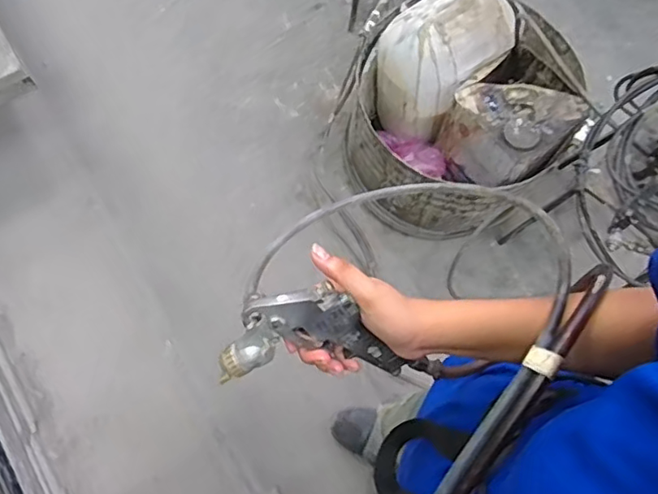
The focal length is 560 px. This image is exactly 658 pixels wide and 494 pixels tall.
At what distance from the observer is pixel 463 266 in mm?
1494

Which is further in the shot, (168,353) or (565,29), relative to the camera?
(565,29)

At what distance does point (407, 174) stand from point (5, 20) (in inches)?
53.95

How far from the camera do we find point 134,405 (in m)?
1.375

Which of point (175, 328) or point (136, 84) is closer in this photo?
point (175, 328)

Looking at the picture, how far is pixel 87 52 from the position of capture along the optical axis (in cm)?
170.3

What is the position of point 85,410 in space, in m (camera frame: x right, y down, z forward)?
(-0.609, 0.410, 1.402)

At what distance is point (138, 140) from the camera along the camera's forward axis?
5.279ft

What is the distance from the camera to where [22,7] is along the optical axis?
5.791 feet

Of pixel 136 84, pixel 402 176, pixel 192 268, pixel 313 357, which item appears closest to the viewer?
pixel 313 357

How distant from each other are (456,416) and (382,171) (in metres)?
0.965

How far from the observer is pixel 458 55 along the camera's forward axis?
1.257 metres

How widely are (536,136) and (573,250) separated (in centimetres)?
45.1

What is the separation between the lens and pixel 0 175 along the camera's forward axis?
1570 millimetres

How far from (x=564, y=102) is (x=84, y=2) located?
147.8 centimetres

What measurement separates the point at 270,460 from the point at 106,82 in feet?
3.840

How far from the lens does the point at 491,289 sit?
1.515 m

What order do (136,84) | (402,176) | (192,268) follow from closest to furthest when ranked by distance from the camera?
(402,176)
(192,268)
(136,84)

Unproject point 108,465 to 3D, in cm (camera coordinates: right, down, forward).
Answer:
(-52.7, 52.1, 133.7)

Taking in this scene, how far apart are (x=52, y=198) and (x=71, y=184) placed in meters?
0.064

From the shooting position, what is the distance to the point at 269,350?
46.6cm

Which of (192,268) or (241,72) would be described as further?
(241,72)

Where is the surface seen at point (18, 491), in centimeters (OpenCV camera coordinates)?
(-70.3, 55.3, 126.8)
